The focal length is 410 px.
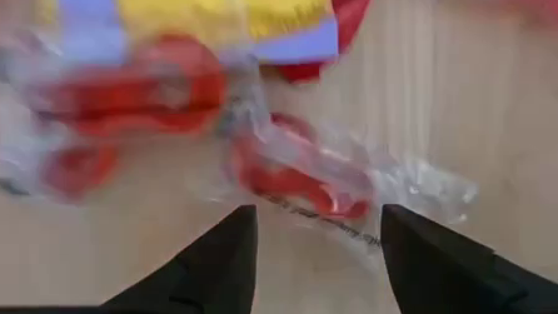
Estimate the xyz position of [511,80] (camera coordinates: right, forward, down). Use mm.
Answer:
(74, 127, -24)

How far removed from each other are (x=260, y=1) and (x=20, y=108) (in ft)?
0.230

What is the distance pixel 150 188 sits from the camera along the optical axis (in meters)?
0.116

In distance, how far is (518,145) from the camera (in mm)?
128

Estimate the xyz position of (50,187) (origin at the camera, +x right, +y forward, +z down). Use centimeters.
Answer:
(-6.0, 10.7, 0.8)

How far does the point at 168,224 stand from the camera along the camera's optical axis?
11.8 cm

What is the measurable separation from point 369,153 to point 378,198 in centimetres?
1.4

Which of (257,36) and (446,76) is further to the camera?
(446,76)

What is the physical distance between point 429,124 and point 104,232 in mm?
102

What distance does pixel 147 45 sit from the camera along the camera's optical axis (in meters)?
0.103

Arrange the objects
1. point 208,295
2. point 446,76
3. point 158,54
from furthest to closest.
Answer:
point 446,76
point 158,54
point 208,295

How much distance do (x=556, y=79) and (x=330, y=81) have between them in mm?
73

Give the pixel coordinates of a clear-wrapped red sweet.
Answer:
(304, 179)

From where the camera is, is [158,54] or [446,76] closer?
[158,54]

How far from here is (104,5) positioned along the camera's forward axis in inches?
4.12

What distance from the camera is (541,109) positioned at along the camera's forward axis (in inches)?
5.04

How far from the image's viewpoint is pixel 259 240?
12.1 cm

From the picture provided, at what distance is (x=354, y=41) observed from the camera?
0.123 meters
